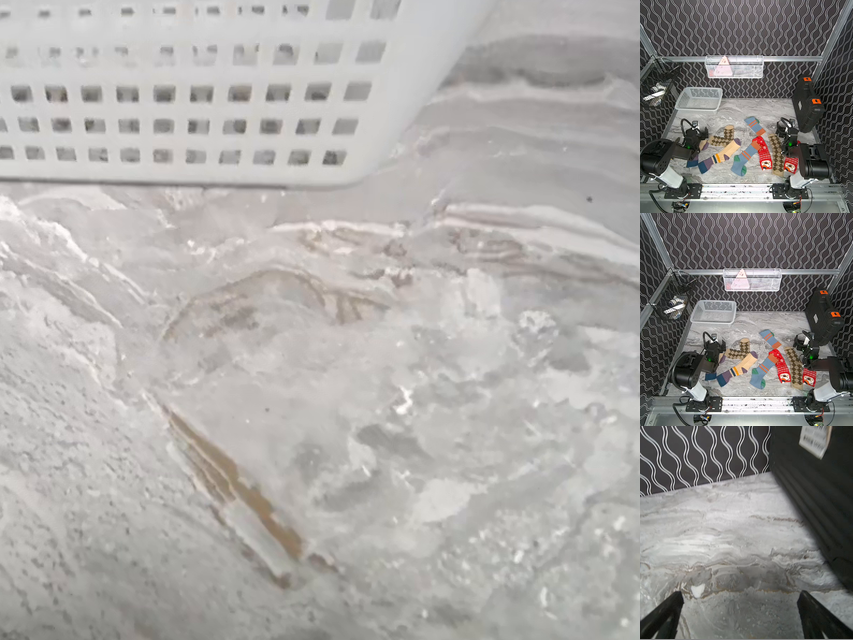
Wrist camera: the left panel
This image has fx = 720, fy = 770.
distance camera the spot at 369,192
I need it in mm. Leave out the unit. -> 265
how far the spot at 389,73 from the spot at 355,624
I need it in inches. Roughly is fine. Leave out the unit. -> 5
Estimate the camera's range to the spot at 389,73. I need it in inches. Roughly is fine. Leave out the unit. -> 8
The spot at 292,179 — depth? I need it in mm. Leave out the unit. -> 254
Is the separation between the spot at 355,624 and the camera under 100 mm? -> no
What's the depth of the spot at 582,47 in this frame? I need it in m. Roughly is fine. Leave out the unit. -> 0.34
